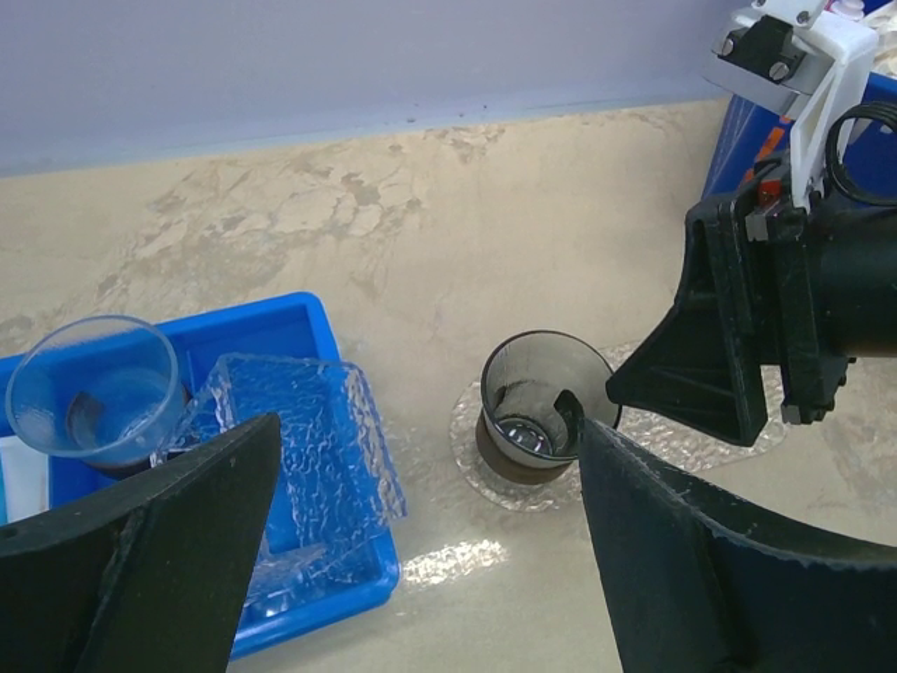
Question: how far forward must the claw go to be level with the cup at pixel (94,396)
Give it in centimetres. Digits only.
Answer: 11.8

Question: lateral delta fingertips to the tray at pixel (282,325)
Give it in centimetres.
Answer: left by 11.0

Question: How far forward of the tool tip is the tray at pixel (282,325), along the tool axis? Give it in centimetres. Digits only.
Answer: 17.6

Question: Operator question: is the cup at pixel (94,396) to the gripper's left in this view? True or false?
Answer: True.

